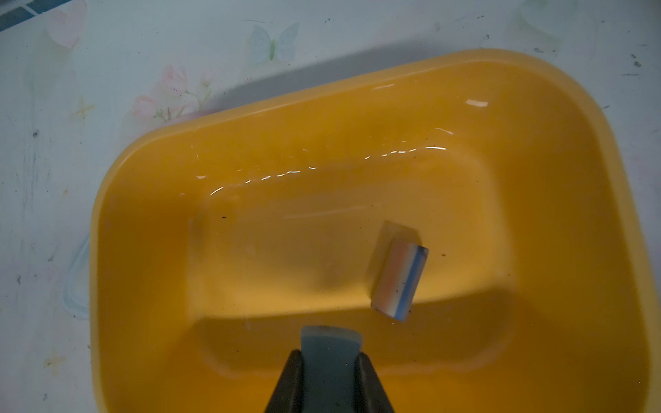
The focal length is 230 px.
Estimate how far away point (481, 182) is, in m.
0.147
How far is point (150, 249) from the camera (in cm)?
14.5
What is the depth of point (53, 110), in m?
0.225
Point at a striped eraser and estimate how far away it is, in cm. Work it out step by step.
Position in the image: (407, 255)
Edge pixels: (387, 314), (412, 243)
Size in pixels = √((412 - 387)² + (314 - 243)²) = 75 px
Actual size ≈ 4.3 cm
Depth = focal length × actual size / size in pixels = 230 × 4.3 / 75 = 13.2 cm
